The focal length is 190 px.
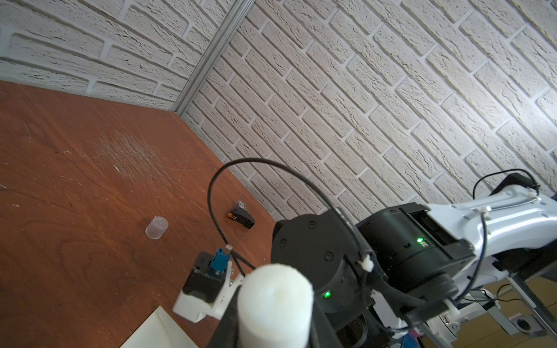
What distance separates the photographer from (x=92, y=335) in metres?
0.202

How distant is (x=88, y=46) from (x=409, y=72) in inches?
30.73

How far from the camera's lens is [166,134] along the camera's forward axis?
56.1cm

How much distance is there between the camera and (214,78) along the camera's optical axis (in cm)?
69.5

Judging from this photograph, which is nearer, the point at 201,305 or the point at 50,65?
the point at 201,305

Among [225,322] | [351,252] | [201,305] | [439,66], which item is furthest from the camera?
[439,66]

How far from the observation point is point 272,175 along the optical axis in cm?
71.0

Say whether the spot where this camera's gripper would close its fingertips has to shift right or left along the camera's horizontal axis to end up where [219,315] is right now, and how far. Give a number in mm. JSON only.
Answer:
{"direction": "left", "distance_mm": 49}

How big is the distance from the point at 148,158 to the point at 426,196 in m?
0.774

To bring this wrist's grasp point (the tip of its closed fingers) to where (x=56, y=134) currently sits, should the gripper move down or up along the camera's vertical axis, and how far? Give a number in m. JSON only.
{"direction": "up", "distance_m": 0.124}

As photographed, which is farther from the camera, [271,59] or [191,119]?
[191,119]

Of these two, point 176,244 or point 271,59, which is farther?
point 271,59

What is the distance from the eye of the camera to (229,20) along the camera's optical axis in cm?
62.5

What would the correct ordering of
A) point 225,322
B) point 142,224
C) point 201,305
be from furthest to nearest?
point 142,224, point 201,305, point 225,322

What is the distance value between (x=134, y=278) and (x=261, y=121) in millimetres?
544

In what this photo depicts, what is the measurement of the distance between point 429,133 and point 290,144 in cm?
40.7

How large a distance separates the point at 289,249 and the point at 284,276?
0.295ft

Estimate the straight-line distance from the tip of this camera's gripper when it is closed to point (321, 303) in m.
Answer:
0.058

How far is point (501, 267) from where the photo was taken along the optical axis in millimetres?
282

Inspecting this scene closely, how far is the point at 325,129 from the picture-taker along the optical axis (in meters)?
0.633

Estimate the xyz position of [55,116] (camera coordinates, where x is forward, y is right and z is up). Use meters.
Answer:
(0.347, -0.386, 0.108)

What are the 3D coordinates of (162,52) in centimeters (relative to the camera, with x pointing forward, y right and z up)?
(54.7, -31.0, 33.8)

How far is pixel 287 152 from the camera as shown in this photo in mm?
680

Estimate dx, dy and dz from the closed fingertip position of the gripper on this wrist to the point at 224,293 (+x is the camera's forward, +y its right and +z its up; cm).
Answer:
(8.6, -4.5, -4.5)

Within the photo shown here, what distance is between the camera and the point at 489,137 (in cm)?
53.2

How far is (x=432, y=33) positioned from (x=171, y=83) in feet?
2.523

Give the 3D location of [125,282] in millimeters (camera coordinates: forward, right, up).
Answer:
(253, -192, -122)
